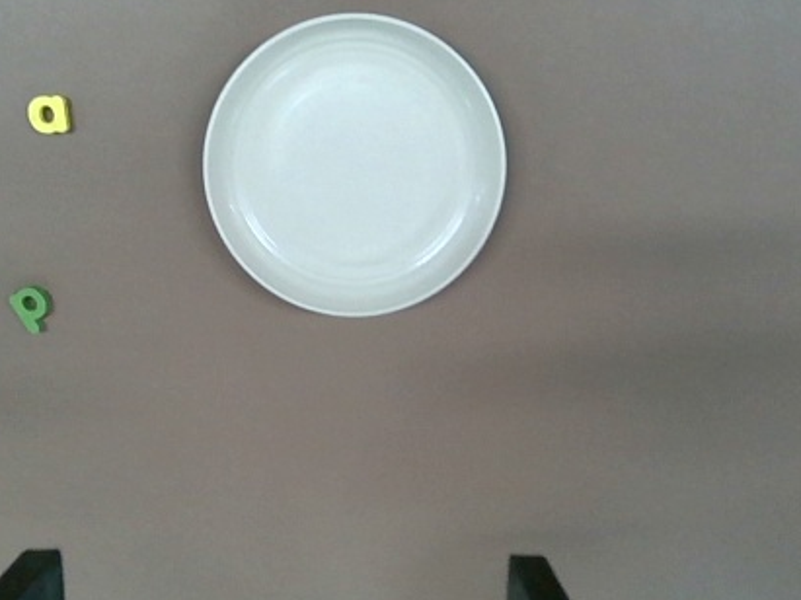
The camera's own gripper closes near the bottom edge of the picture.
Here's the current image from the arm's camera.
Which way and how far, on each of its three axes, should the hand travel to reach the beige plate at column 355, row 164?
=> 2.3 centimeters right / 10.9 centimeters up / 36.5 centimeters forward
